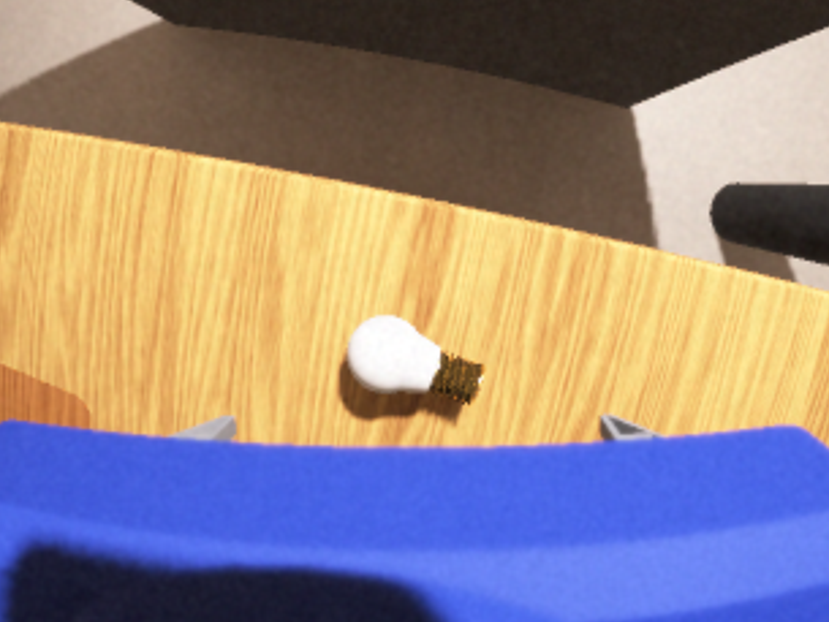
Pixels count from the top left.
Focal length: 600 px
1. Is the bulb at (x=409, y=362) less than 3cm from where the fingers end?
No.
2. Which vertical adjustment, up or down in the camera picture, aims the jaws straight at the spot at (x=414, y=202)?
Up.
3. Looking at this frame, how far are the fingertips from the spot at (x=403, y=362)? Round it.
7cm.
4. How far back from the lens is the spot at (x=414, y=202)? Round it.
22cm.
